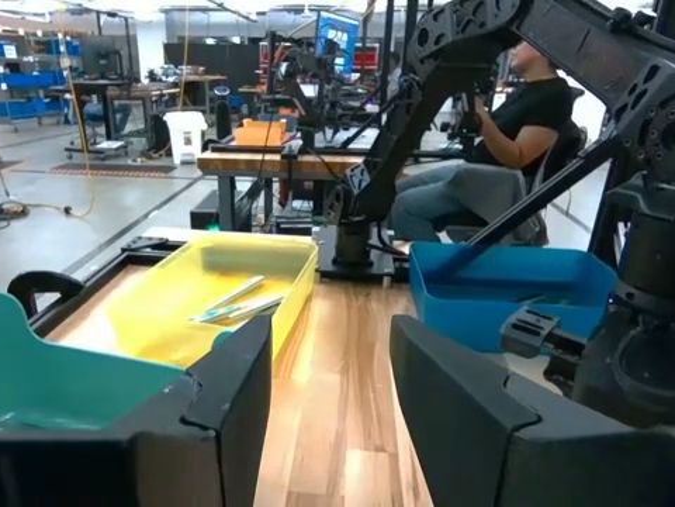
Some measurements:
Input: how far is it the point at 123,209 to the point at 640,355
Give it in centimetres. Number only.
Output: 391.0
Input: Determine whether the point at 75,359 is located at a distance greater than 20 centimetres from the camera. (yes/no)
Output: Yes
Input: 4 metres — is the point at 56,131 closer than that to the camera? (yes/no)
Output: No
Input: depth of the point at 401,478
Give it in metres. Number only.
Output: 0.364
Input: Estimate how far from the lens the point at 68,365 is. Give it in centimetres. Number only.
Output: 36.8
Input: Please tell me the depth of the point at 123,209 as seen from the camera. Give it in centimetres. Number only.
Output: 364.1
